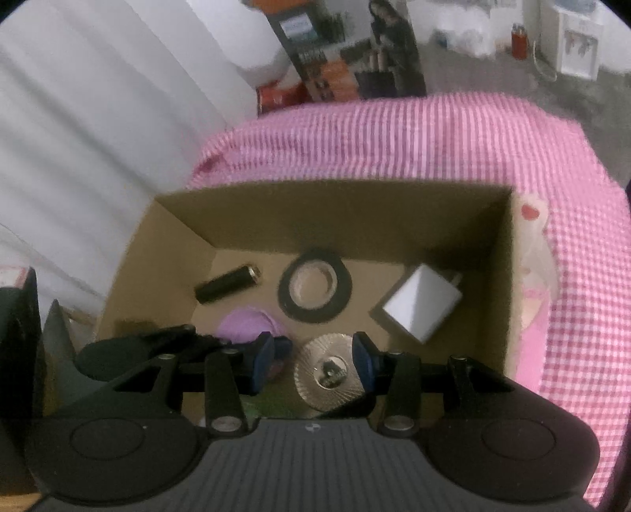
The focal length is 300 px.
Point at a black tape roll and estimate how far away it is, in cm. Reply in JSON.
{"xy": [323, 260], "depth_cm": 26.1}
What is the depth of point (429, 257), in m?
0.216
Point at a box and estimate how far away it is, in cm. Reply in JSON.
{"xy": [386, 228], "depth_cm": 20.0}
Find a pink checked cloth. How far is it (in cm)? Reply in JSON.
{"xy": [467, 137], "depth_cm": 25.4}
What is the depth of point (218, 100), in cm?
121.7
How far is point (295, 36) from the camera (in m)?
0.737
